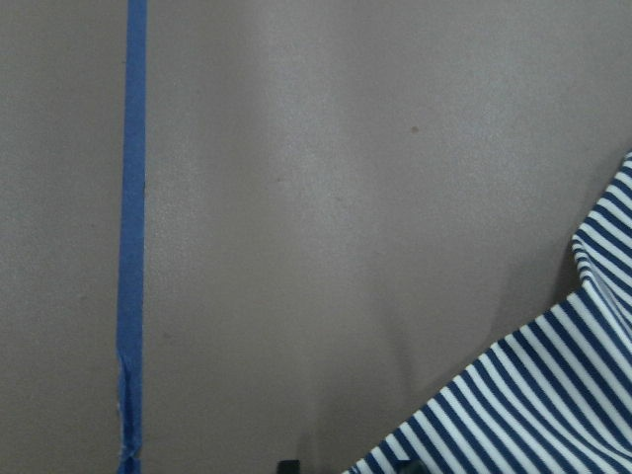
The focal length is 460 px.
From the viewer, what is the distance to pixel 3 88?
0.21 meters

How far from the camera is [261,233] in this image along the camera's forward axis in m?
0.19

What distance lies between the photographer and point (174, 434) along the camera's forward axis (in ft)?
0.54

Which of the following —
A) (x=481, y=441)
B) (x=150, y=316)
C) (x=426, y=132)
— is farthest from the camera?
(x=426, y=132)

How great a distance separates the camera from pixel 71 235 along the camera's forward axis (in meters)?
0.19

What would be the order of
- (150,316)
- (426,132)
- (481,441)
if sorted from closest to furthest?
1. (481,441)
2. (150,316)
3. (426,132)

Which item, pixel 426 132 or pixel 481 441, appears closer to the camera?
pixel 481 441

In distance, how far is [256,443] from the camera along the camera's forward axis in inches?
6.34

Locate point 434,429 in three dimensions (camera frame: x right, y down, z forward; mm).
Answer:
(41, 65, 159)

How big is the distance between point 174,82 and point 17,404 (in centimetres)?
14.7

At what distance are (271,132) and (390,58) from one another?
6.6 centimetres

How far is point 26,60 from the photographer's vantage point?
218 millimetres

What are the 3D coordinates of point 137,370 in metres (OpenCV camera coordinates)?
(-0.066, 0.049, 0.171)

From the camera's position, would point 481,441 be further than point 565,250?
No

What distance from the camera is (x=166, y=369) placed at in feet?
0.56

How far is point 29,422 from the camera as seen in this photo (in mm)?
166

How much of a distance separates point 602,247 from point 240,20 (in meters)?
0.19

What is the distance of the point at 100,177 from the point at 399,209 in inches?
5.03

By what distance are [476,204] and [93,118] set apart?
0.17 meters

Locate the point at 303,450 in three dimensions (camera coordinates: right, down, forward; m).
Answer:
(-0.004, 0.074, 0.160)

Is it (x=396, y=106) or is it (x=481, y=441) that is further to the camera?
(x=396, y=106)

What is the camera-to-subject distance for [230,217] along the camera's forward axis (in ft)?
0.62

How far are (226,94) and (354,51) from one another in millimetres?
62
